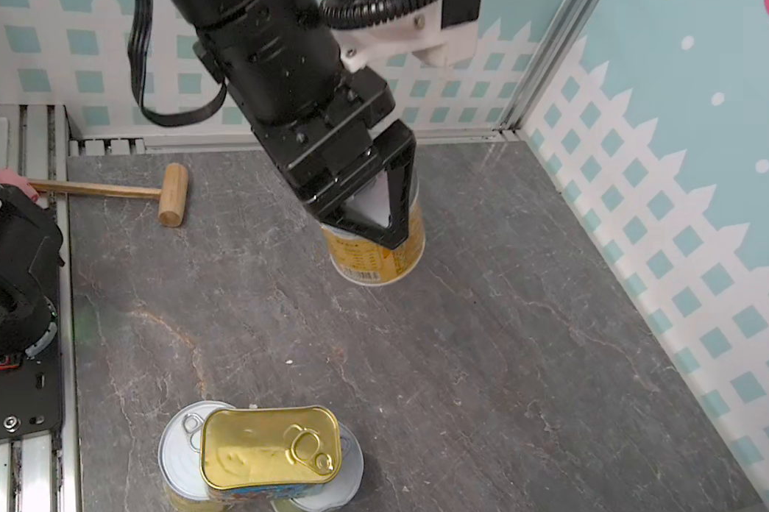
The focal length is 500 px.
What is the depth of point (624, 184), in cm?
74.4
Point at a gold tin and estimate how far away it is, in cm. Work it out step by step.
Pixel: (271, 452)
Edge pixels: (202, 455), (341, 451)
Apparent size = √((341 − 202)² + (455 − 451)²) = 139 px
Actual size ≈ 9.9 cm
Distance = focal length × actual size / apparent size = 500 × 9.9 / 139 = 35.6 cm
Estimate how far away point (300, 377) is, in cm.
51.6
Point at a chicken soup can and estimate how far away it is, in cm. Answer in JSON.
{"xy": [315, 507], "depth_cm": 39.4}
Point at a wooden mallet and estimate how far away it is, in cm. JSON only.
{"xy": [172, 188], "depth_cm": 57.8}
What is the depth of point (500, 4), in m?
0.730
